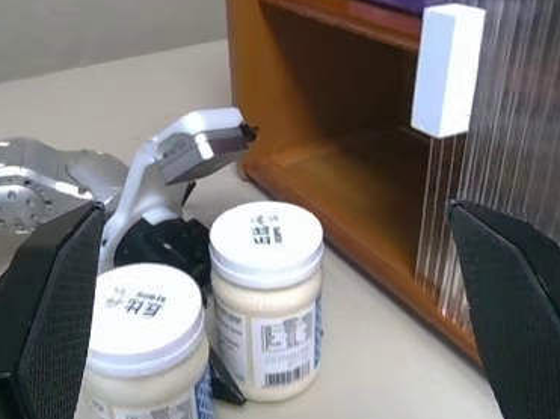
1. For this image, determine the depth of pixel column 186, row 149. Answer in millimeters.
300 millimetres
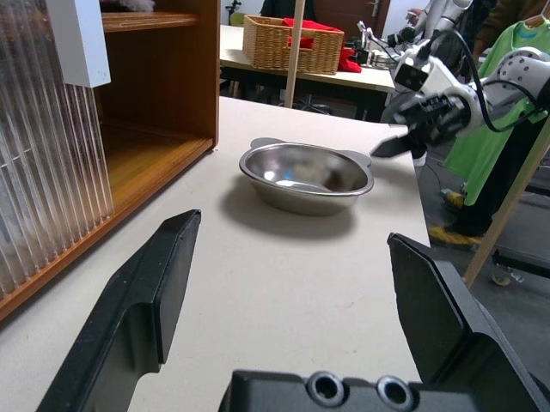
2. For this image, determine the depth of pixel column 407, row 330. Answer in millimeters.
95 millimetres
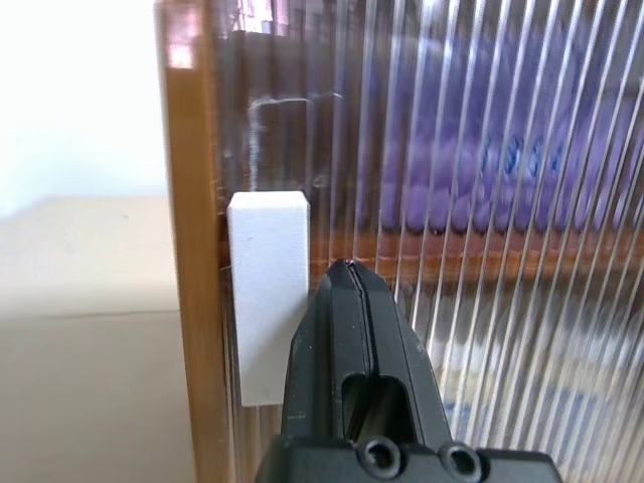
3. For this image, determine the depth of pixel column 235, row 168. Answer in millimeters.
100 millimetres
